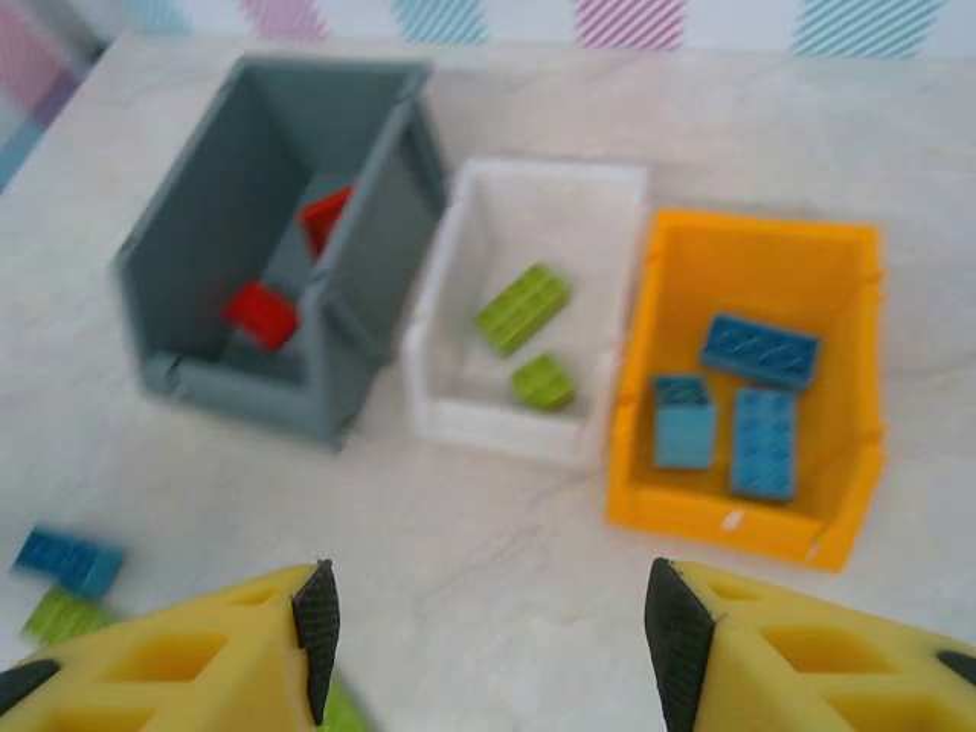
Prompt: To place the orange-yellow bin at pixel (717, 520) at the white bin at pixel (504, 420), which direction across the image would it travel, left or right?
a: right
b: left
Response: b: left

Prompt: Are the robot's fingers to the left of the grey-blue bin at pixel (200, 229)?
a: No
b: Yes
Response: a: No

